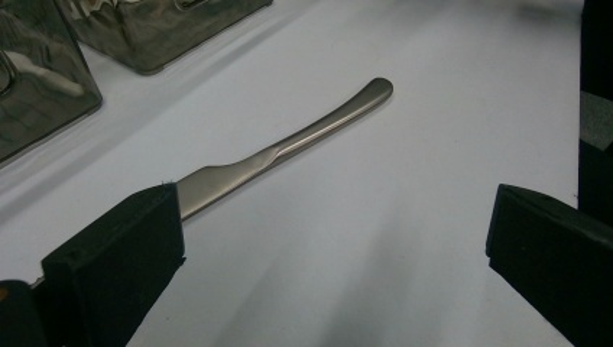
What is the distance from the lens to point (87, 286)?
5.6 cm

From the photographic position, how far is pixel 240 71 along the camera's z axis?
0.221 m

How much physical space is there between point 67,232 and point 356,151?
5.86 inches

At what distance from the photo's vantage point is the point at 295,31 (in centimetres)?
26.2

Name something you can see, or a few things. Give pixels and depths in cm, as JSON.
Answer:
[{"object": "knife", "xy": [289, 148], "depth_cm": 18.1}]

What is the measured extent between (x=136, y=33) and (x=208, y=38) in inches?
2.40

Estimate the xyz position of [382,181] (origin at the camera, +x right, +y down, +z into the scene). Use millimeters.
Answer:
(42, 4, 174)

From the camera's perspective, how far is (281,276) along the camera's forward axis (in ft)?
0.444

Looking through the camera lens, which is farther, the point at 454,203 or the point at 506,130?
the point at 506,130

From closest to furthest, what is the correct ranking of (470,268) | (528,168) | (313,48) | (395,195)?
1. (470,268)
2. (395,195)
3. (528,168)
4. (313,48)

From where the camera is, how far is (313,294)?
132mm

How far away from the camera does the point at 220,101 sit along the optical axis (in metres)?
0.200

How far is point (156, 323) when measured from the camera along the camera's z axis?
0.120 metres

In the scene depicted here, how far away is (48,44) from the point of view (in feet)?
0.482

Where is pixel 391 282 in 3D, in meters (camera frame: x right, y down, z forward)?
(0.037, 0.048, 0.139)

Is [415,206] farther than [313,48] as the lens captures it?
No

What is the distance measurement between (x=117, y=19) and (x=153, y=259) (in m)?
0.166

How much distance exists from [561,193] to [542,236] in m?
0.152
